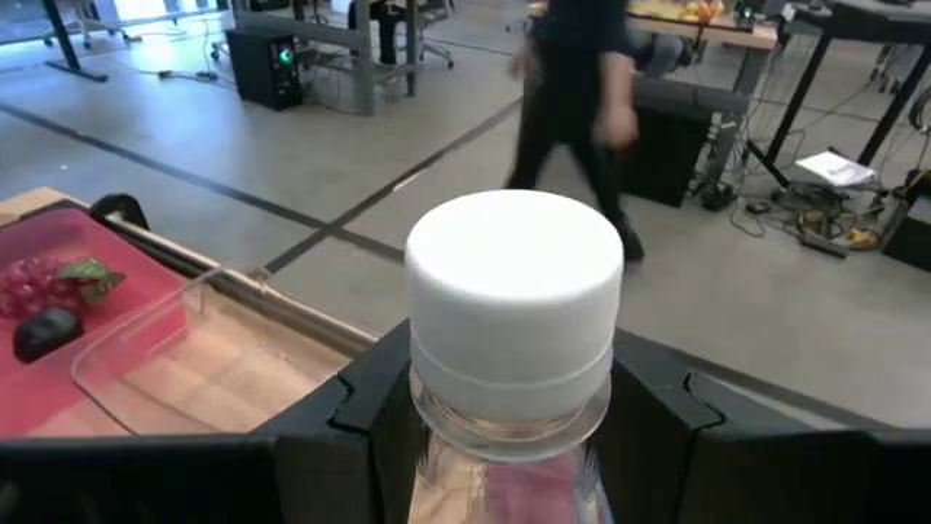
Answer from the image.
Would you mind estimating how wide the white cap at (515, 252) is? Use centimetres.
About 2.6 centimetres.
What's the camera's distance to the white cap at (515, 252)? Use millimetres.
About 57 millimetres.
